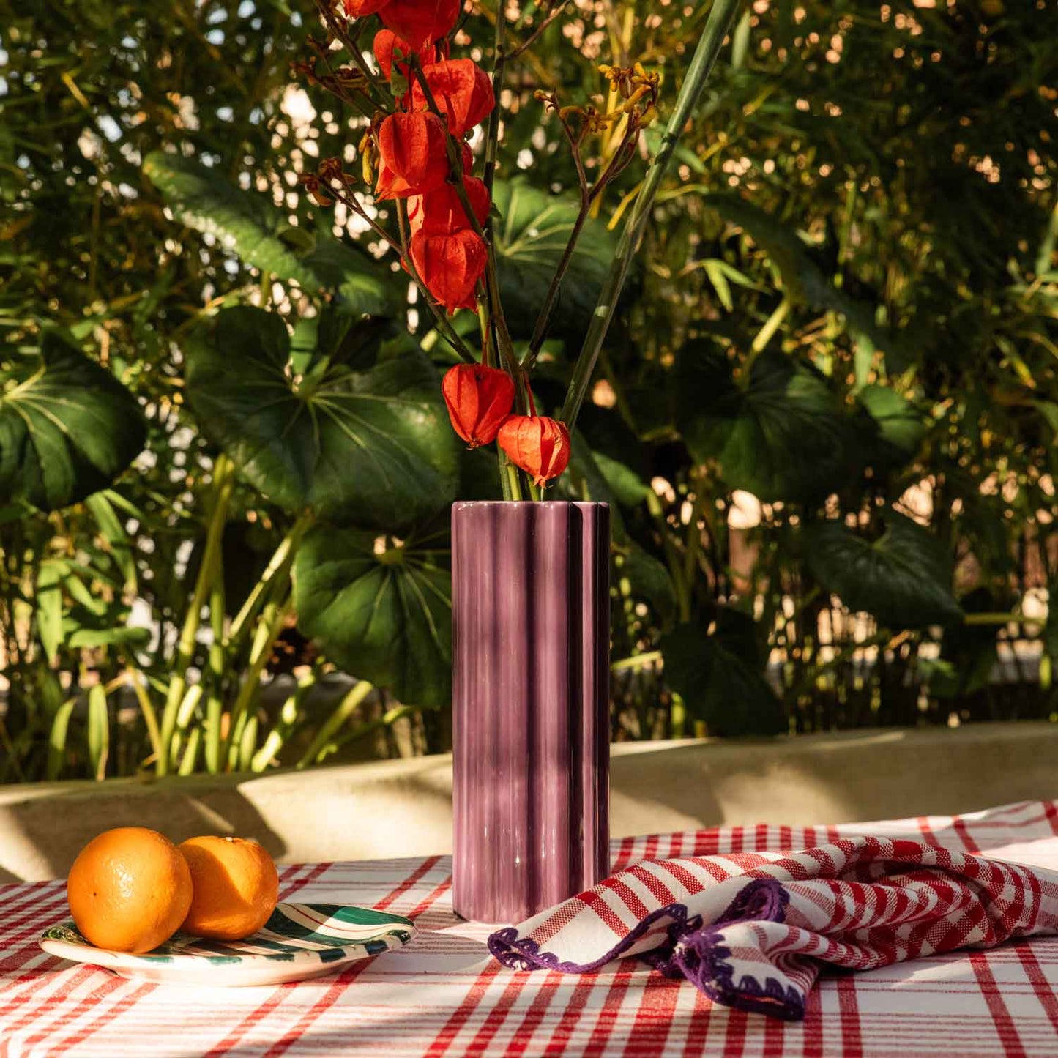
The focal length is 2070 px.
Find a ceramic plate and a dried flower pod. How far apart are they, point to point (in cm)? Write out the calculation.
Ceramic plate: pixel (256, 955), depth ~ 112.9 cm
Dried flower pod: pixel (456, 93), depth ~ 117.6 cm
Gap across the image ~ 49.2 cm
Depth gap = 117.6 - 112.9 = 4.7 cm
Straight-line distance = sqrt(gap across the image**2 + depth gap**2) = sqrt(49.2**2 + 4.7**2) = 49.4 cm
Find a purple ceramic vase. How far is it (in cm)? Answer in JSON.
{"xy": [528, 705], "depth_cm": 122.9}
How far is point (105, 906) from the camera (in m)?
1.14
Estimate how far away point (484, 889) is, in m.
1.24
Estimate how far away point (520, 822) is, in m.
1.23
